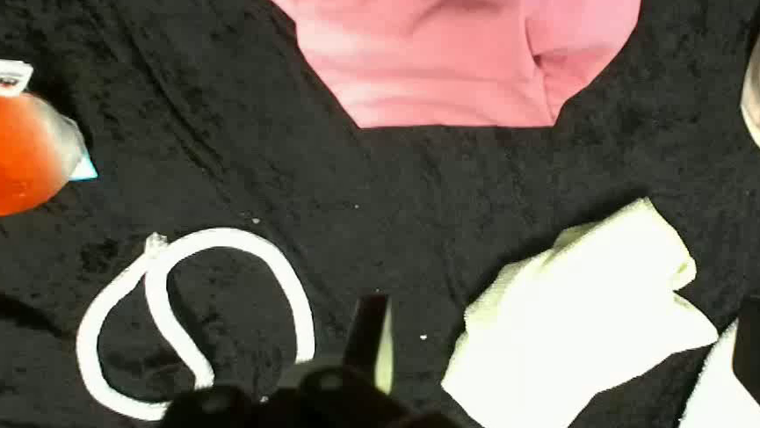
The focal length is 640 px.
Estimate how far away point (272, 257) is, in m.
0.48
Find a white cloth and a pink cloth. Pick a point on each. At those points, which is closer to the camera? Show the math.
White cloth: at (579, 319), depth: about 49.2 cm
Pink cloth: at (462, 32), depth: about 33.2 cm
Depths: 33.2 < 49.2
Closer to the camera: pink cloth
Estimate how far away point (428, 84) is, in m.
0.38
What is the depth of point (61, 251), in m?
0.47
